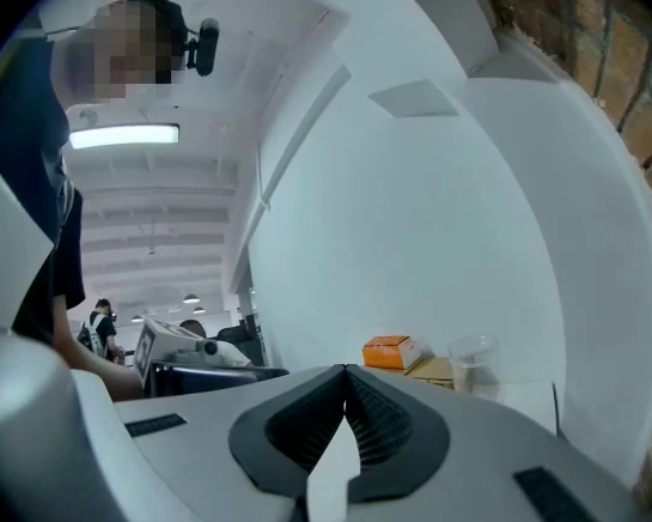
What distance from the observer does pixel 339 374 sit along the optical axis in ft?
0.311

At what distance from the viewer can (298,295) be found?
114.6 centimetres

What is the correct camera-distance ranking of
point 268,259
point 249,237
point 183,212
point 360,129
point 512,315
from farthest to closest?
point 183,212 > point 249,237 > point 268,259 > point 360,129 > point 512,315

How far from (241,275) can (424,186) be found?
12.720 feet

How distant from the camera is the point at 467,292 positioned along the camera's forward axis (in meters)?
0.374

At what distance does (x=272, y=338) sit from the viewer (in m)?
1.731

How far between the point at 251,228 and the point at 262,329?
1.182 metres

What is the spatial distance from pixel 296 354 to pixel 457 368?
4.237ft

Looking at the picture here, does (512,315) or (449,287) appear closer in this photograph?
(512,315)

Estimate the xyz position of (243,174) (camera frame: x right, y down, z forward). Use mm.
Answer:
(-1157, -1201, 2319)

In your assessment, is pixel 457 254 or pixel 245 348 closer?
pixel 457 254

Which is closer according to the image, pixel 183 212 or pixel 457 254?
pixel 457 254

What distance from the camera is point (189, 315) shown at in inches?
198.69

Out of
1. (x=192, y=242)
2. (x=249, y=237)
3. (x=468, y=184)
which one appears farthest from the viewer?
(x=192, y=242)

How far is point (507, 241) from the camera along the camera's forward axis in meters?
0.291

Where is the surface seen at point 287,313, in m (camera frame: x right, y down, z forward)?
(-0.292, 0.388, 1.323)

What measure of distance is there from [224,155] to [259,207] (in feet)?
4.397

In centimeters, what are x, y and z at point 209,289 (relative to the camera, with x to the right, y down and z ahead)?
(-365.5, 83.6, 521.6)

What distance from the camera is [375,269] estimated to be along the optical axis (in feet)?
2.073

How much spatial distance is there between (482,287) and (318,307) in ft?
2.512

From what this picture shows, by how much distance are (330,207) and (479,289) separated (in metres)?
0.684

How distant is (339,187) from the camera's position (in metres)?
0.786

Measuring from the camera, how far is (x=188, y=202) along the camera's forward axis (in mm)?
3075
